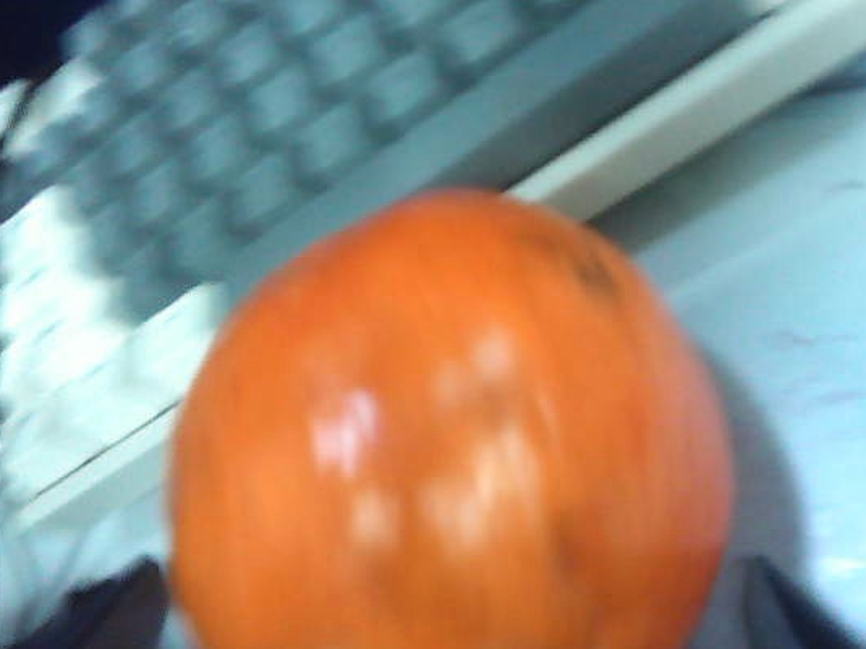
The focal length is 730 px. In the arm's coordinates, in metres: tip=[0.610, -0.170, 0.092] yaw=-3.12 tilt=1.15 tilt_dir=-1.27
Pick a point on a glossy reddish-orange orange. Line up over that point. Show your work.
Glossy reddish-orange orange: at (452, 431)
Going straight down, the gripper lands at: (450, 566)
Error right in the picture ≈ 0.015 m
Error up in the picture ≈ 0.009 m
Picture right, in the arm's axes = (cos(yaw), sin(yaw)) = (cos(-3.12), sin(-3.12)) = (-1.000, -0.022)
Picture up, in the arm's axes = (-sin(yaw), cos(yaw)) = (0.022, -1.000)
Move = error right * picture right + error up * picture up = 0.015 * (-1.000, -0.022) + 0.009 * (0.022, -1.000) = (-0.015, -0.009) m
Goal = tip + move = (0.610, -0.170) + (-0.015, -0.009) = (0.595, -0.179) m
Length of the move = sqrt((-0.015)^2 + (-0.009)^2) = 0.017 m
Lined up before moving (within 0.02 m)? 0.017 < 0.02, so yes
